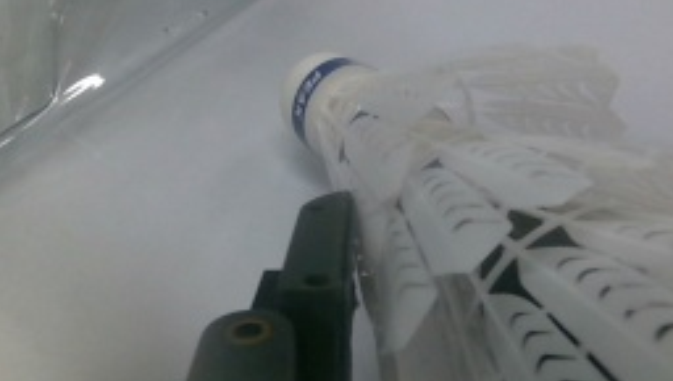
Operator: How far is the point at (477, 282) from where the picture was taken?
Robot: 7.7 centimeters
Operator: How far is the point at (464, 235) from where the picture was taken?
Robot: 7.9 centimeters
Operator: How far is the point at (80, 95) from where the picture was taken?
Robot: 19.6 centimeters
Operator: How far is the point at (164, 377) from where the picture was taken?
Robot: 12.6 centimeters
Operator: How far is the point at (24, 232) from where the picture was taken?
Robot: 16.1 centimeters
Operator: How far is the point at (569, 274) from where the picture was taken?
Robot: 7.0 centimeters
